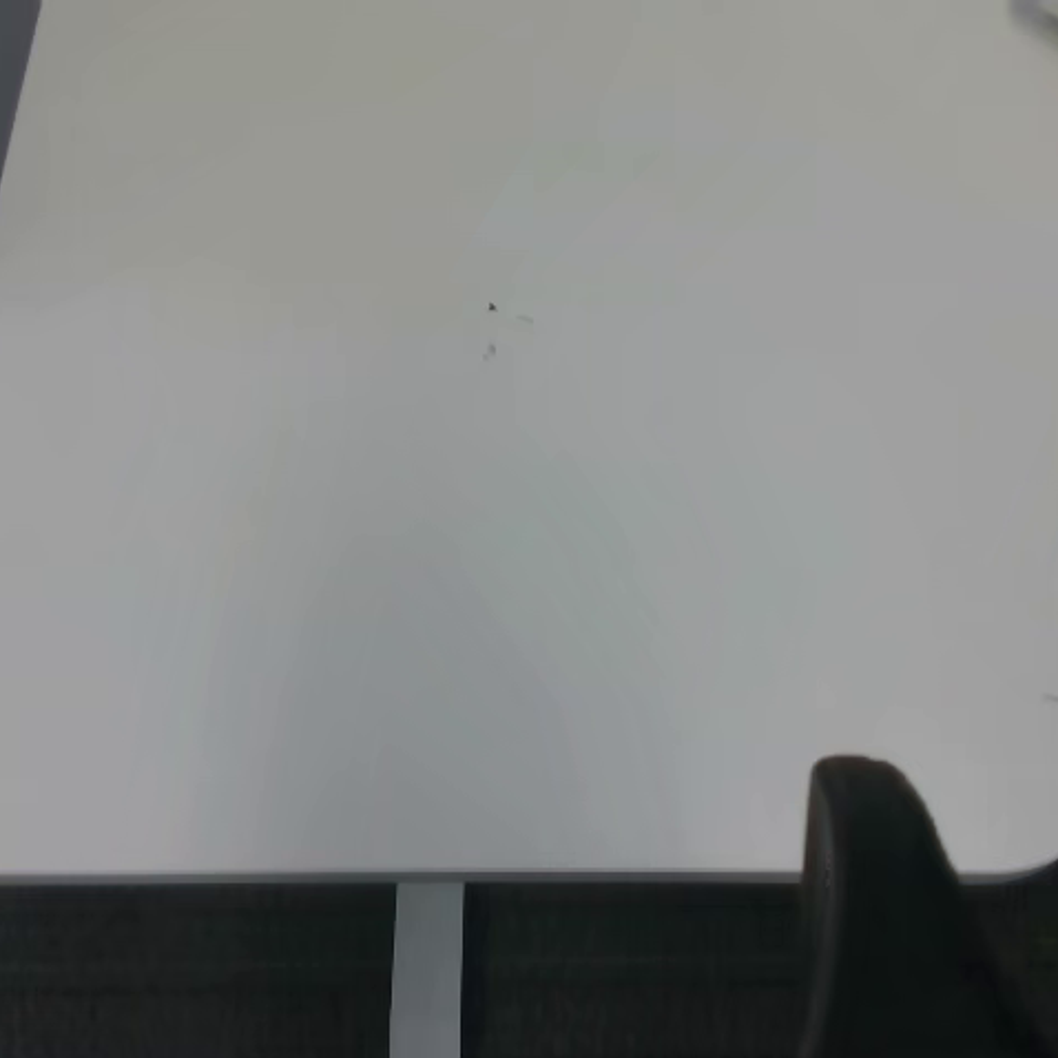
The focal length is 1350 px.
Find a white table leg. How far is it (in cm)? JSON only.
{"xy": [428, 963], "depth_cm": 127.7}
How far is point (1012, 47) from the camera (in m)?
0.632
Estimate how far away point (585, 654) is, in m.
0.513
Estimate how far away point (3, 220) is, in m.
0.610
